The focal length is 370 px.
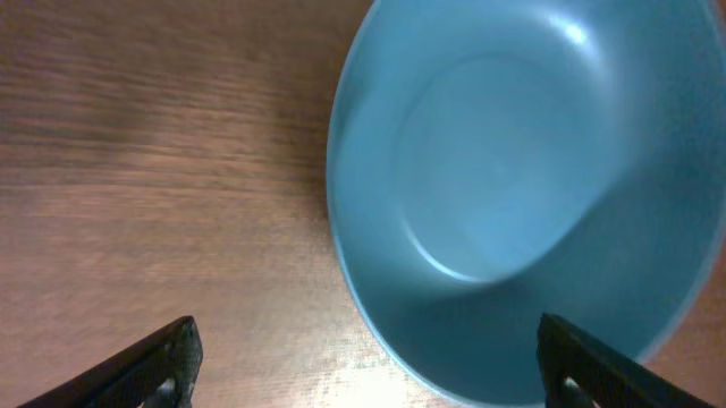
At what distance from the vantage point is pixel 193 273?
0.155 m

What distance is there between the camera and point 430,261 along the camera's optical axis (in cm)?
18.9

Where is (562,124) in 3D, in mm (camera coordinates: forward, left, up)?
(208, -115, 45)

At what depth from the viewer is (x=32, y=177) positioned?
0.443 feet

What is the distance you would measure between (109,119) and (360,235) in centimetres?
10.9

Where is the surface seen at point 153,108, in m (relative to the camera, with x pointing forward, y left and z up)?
(0.145, 0.082, 0.038)

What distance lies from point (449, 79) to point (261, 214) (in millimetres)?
113

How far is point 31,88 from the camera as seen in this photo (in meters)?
0.133

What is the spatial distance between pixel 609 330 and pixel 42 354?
0.831 ft

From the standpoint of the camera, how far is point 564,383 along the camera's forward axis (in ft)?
0.270

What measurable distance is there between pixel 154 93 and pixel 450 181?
0.458 feet

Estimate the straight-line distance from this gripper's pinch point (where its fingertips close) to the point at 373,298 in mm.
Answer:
54

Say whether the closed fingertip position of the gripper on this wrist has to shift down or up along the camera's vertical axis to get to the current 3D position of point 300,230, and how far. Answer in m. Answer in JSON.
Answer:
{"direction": "up", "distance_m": 0.022}

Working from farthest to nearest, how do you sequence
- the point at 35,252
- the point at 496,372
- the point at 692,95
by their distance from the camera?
1. the point at 692,95
2. the point at 496,372
3. the point at 35,252

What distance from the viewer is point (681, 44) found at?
17.9 centimetres

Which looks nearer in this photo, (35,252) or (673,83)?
(35,252)

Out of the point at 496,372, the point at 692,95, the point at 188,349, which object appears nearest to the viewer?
the point at 188,349

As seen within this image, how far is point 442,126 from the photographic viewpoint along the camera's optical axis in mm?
185

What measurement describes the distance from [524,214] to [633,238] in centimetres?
6.1

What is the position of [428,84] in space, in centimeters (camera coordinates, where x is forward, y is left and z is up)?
(17.9, -3.3, 5.8)

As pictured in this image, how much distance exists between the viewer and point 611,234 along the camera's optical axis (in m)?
0.208

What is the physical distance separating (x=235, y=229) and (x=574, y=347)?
130 mm

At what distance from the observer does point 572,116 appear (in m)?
0.209

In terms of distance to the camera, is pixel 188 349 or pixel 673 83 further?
pixel 673 83

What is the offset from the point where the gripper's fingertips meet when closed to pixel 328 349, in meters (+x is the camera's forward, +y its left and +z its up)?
(0.082, 0.015, -0.036)

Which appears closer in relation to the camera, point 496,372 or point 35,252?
point 35,252

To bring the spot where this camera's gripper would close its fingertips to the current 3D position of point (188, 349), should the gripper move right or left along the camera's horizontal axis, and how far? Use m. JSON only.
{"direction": "left", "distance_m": 0.042}
